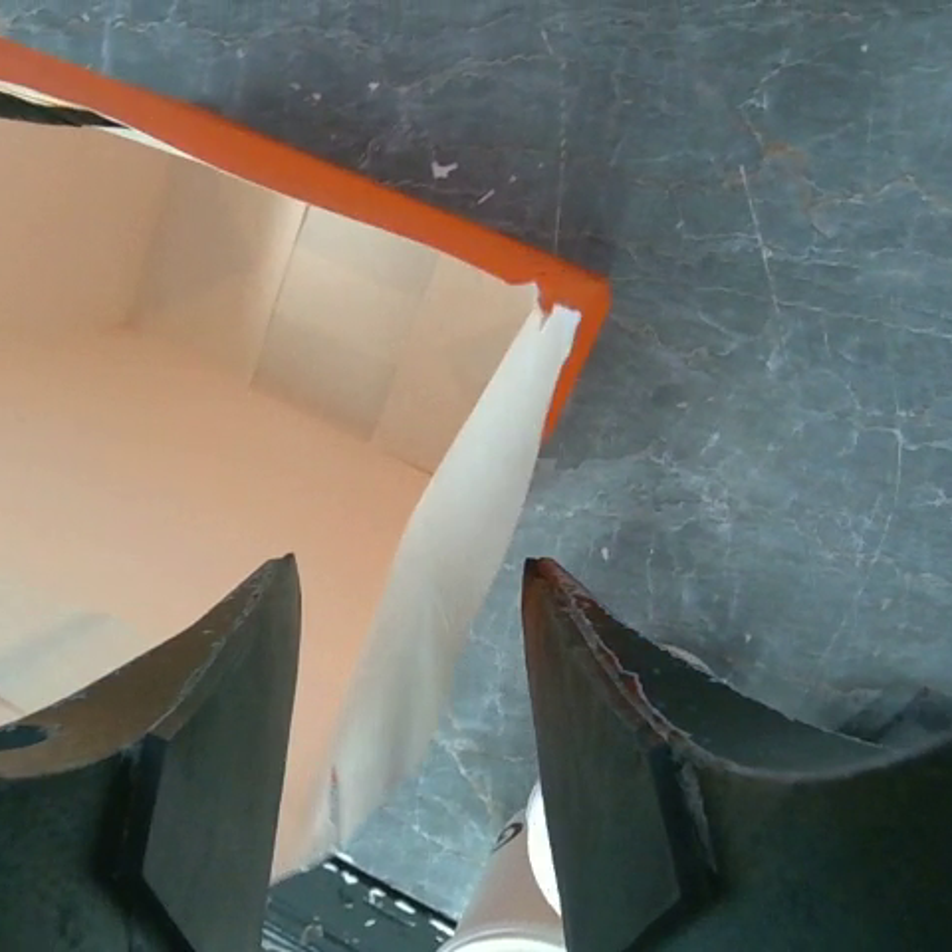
The lateral shift required before the jaws line up with the cardboard carrier at pixel (40, 356) is 15 centimetres to the left.
For the fingertips to be even with the cardboard carrier at pixel (40, 356), the arm must advance 18 centimetres.
